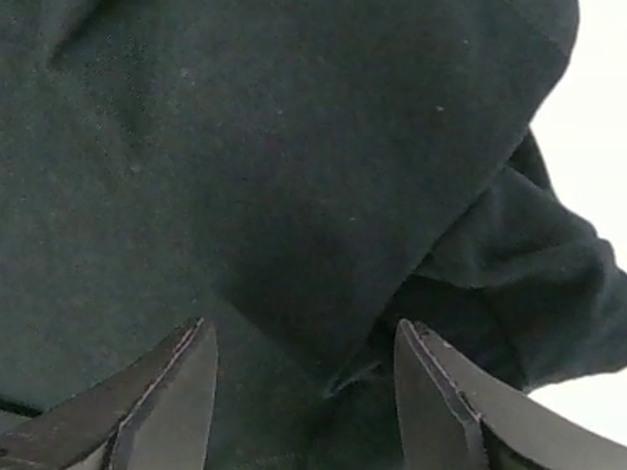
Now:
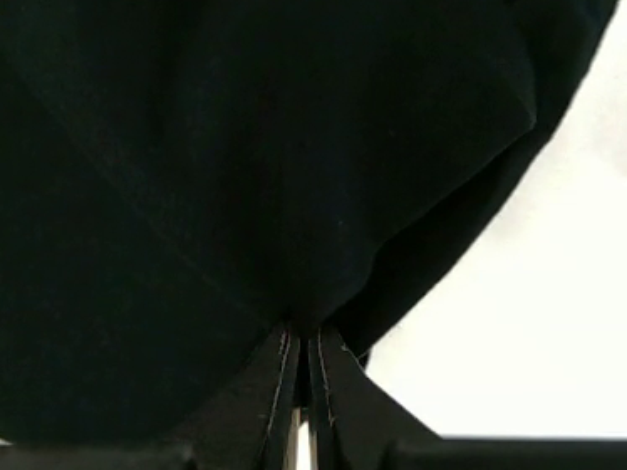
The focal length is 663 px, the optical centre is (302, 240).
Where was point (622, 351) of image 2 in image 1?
out of view
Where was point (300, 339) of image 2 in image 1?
on the gripper
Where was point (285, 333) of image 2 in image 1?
on the gripper
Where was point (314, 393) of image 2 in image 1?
on the gripper
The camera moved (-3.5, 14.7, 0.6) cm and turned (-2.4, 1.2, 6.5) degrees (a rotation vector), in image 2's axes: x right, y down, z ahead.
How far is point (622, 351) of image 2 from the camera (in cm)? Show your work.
Match in image 1: out of view, so can't triangulate
Estimated depth: about 31.0 cm
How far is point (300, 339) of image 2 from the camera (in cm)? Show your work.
Match in image 1: it moves with the camera, so can't triangulate
Estimated depth: about 12.8 cm
